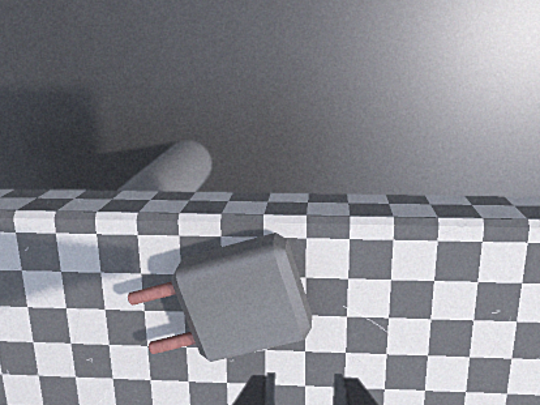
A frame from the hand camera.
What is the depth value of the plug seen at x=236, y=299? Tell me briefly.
Maybe 17.7 cm.

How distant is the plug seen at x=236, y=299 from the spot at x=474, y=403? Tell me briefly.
Close to 9.4 cm.

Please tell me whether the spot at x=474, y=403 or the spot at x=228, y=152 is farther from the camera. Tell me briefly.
Probably the spot at x=228, y=152.

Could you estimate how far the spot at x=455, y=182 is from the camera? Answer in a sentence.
It's 109.8 cm away.

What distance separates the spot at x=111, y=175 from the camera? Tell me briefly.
About 115.8 cm.

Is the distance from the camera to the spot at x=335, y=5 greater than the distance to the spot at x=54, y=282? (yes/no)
yes

